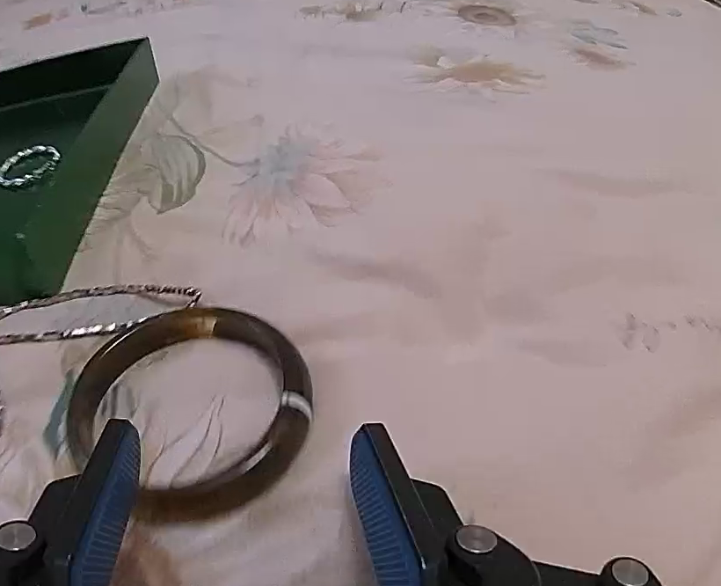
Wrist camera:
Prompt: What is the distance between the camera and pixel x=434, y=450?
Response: Approx. 14.3 cm

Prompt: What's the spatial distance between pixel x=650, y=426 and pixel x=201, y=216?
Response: Approx. 18.7 cm

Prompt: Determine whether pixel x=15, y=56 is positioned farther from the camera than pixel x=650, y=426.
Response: Yes

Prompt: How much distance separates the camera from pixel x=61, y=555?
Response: Approx. 6.6 cm

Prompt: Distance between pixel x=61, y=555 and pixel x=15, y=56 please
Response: Approx. 57.7 cm

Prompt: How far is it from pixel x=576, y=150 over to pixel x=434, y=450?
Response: Approx. 18.3 cm

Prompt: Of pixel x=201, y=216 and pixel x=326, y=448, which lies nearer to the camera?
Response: Pixel x=326, y=448

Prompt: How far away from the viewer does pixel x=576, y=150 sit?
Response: Approx. 25.6 cm

